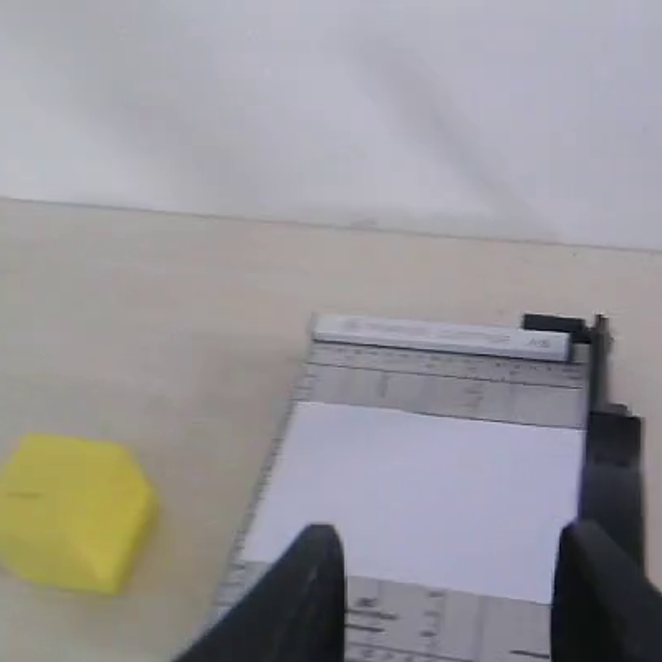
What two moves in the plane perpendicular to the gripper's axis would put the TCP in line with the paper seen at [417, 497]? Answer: 16 millimeters left, 148 millimeters down
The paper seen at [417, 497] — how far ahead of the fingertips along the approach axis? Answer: approximately 283 millimeters
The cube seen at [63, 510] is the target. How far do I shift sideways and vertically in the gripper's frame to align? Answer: 198 millimeters left, 148 millimeters down
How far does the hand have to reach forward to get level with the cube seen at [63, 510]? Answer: approximately 273 millimeters
